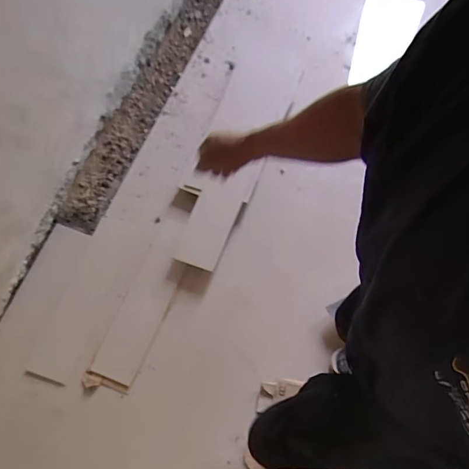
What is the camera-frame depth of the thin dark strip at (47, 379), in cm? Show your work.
Opposite edges: (25, 372), (64, 386)
Real size across the view ≈ 13.9 cm
Size in pixels = √((64 - 25)² + (386 - 372)²) = 41 px
Focal length ≈ 410 px
Depth = focal length × real size / size in pixels = 410 × 13.9 / 41 = 139.0 cm
